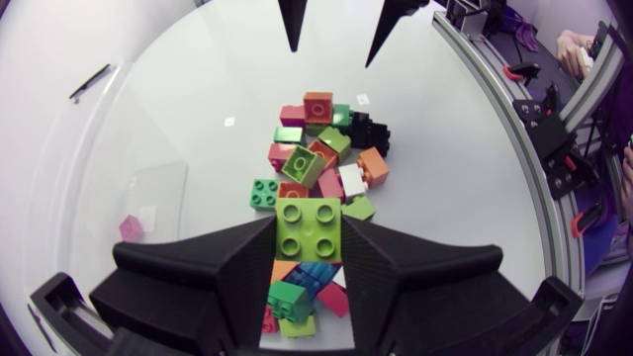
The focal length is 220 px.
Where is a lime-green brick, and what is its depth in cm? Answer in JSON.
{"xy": [337, 141], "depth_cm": 23.7}
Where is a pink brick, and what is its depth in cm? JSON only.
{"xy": [131, 228], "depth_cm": 15.8}
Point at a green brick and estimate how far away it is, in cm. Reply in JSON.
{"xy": [309, 216], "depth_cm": 10.6}
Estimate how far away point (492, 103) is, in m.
0.265
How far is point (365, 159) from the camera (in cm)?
22.3
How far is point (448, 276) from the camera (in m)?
0.037
